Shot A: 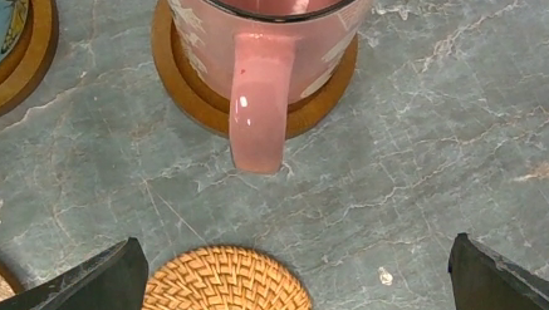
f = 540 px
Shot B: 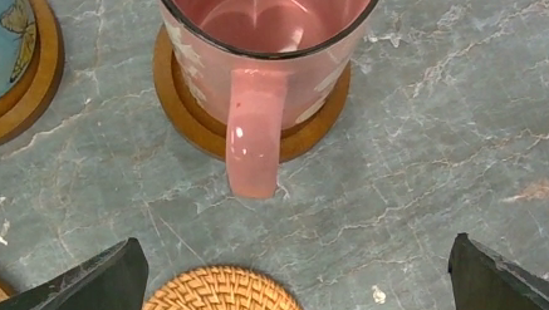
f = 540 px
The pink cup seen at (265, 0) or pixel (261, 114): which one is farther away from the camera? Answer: The pink cup seen at (265, 0).
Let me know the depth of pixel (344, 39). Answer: 187 millimeters.
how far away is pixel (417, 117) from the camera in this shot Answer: 315 millimeters.
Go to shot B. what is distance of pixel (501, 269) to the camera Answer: 111 millimeters.
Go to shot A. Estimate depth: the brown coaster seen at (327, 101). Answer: 290 millimeters.
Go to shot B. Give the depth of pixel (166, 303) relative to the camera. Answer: 283 millimeters.
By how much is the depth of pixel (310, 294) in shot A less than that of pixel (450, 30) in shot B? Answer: 46 millimeters.
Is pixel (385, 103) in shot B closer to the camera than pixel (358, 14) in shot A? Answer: No.
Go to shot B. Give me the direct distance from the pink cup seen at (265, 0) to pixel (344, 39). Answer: 129 millimeters.
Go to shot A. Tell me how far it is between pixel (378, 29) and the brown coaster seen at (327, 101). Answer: 55 millimeters.
